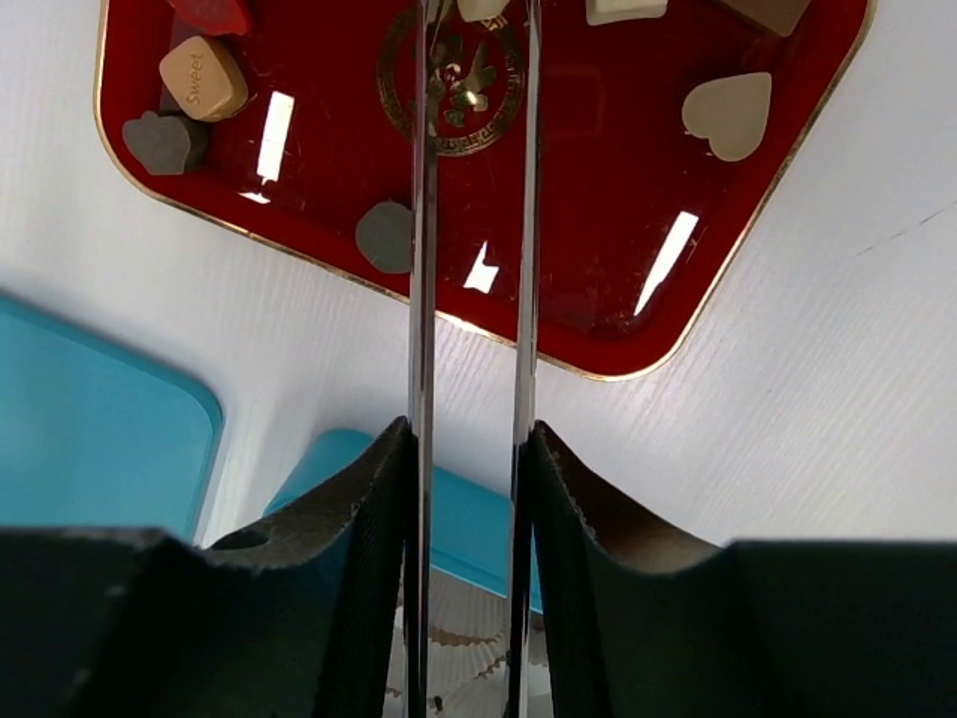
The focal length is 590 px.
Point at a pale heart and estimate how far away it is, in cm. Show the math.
Location: (725, 114)
Endpoints: (682, 116), (767, 116)
Span in the image = 767 − 682 = 85 px
Actual span ≈ 2.8 cm
Distance = focal length × actual span / span in the image = 590 × 2.8 / 85 = 19.4 cm
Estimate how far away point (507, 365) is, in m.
0.262
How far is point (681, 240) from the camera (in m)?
0.229
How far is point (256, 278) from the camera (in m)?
0.258
